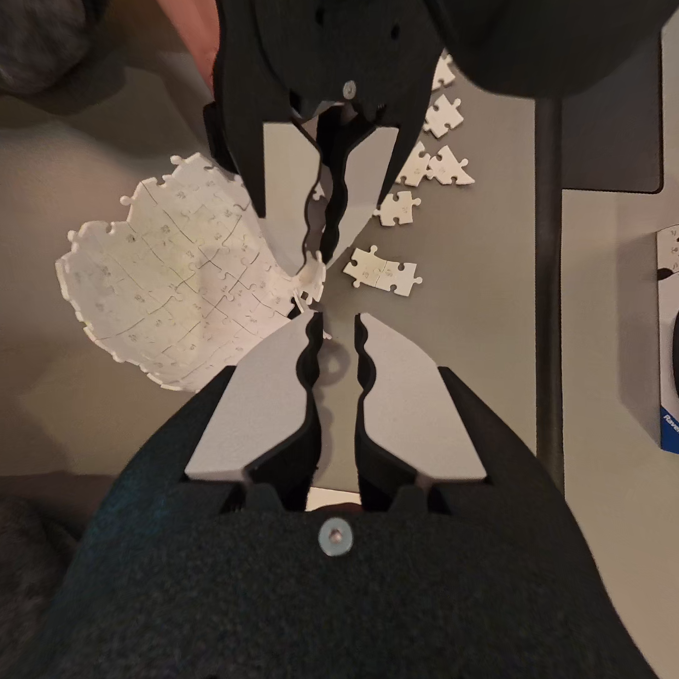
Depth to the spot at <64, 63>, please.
Roughly 211 millimetres from the viewpoint.
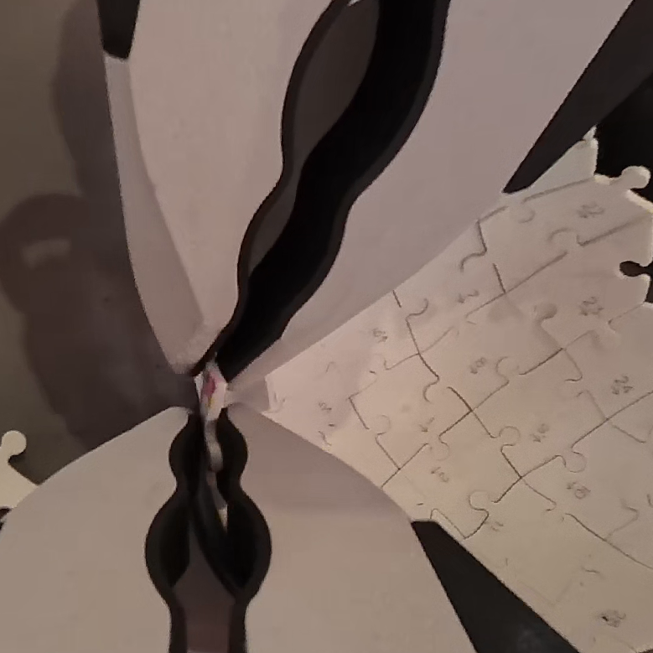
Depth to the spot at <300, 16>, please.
Roughly 93 millimetres from the viewpoint.
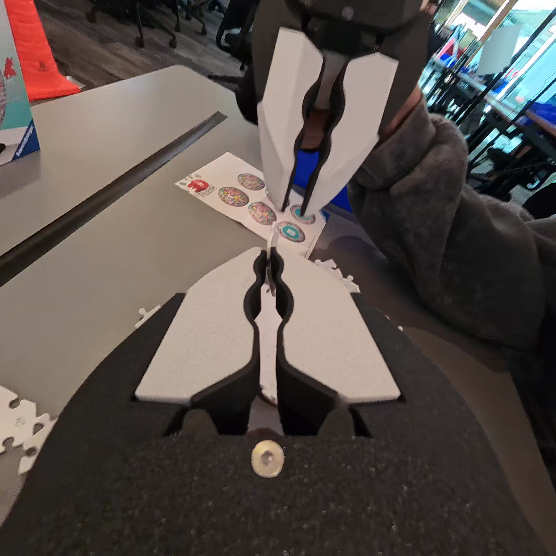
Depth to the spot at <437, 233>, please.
Roughly 314 millimetres from the viewpoint.
